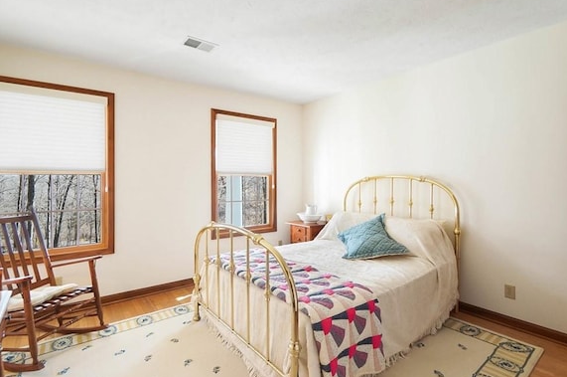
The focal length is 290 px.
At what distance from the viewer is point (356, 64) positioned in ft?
10.3

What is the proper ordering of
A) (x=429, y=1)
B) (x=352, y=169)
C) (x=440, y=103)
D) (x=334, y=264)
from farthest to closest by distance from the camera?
(x=352, y=169) > (x=440, y=103) > (x=334, y=264) > (x=429, y=1)

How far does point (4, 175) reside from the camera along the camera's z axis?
2.59 meters

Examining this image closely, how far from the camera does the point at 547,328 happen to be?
2.46 metres

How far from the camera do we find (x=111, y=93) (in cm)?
304

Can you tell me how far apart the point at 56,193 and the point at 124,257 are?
925mm

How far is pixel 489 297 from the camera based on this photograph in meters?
2.77

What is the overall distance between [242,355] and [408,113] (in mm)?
2917

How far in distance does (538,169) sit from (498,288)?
1.08m

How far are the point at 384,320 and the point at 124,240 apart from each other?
2667 mm

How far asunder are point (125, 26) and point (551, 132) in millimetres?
3465

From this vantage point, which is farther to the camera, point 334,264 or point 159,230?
point 159,230

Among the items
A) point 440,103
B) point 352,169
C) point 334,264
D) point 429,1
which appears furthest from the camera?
point 352,169

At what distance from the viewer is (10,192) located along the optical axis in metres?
2.62

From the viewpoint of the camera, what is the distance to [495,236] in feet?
8.98

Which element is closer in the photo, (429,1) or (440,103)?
(429,1)

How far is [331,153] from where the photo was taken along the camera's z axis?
4235 mm

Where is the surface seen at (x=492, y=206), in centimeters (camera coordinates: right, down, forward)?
(188, 16, 275)

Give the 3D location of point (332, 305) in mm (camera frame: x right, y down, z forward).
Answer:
(269, 656, 1646)

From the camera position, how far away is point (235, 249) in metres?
3.95

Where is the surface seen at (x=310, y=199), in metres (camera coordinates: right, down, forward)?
(0.41, 0.17, 4.60)

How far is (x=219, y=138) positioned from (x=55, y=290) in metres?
2.40

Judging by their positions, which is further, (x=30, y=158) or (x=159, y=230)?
(x=159, y=230)
